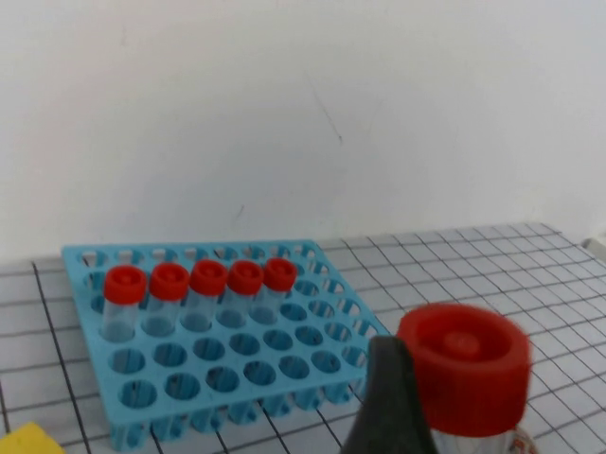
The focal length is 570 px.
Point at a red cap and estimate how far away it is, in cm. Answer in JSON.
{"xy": [125, 284], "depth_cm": 43.2}
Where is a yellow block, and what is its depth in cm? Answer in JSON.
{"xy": [28, 440], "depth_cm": 38.0}
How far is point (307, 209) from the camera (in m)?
0.721
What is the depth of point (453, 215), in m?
0.889
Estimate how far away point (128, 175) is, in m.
0.578
